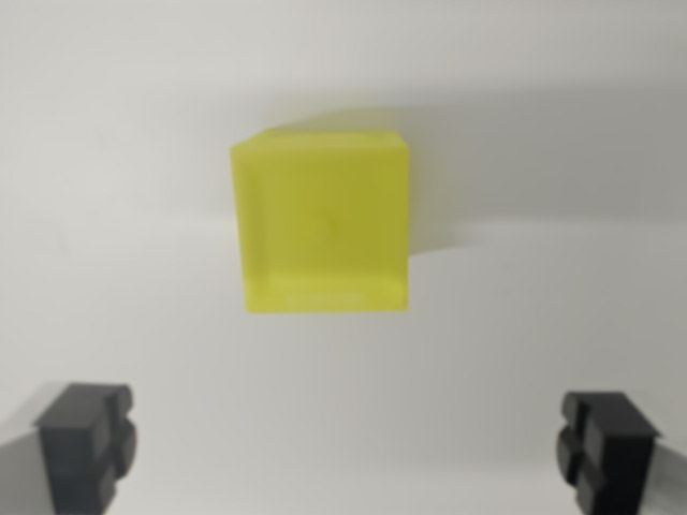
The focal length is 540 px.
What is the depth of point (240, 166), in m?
0.162
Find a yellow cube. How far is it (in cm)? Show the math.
Pixel: (323, 197)
Edge pixels: (238, 221), (407, 221)
Size in pixels = 407 - 238 = 169 px
Real size ~ 5.2 cm
Distance = focal length * real size / size in pixels = 540 * 5.2 / 169 = 16.6 cm
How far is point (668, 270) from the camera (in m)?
0.229
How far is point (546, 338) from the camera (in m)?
0.239
